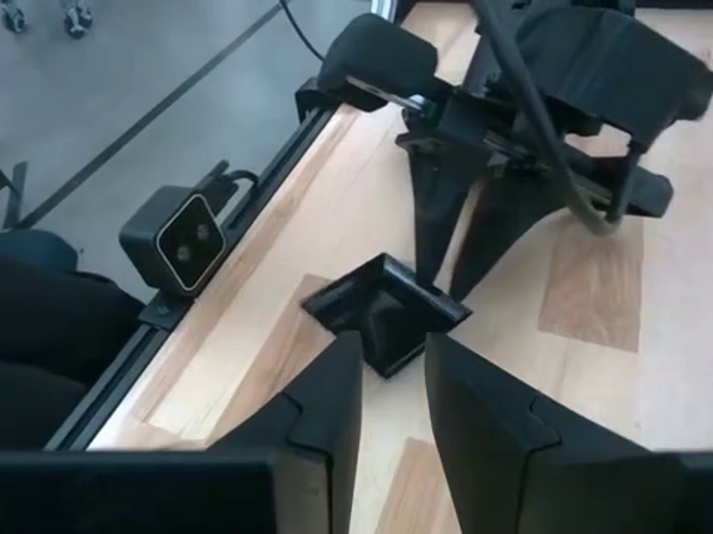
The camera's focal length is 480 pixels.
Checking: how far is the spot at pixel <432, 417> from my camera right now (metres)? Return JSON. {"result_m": 0.098}
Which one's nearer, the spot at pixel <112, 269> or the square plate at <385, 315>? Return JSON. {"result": "square plate at <385, 315>"}
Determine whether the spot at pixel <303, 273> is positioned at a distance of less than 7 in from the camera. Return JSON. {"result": false}
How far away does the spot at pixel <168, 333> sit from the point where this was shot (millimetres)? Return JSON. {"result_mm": 270}
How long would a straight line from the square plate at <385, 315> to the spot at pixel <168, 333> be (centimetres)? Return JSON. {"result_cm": 12.3}
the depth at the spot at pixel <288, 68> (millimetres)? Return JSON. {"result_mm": 2317}
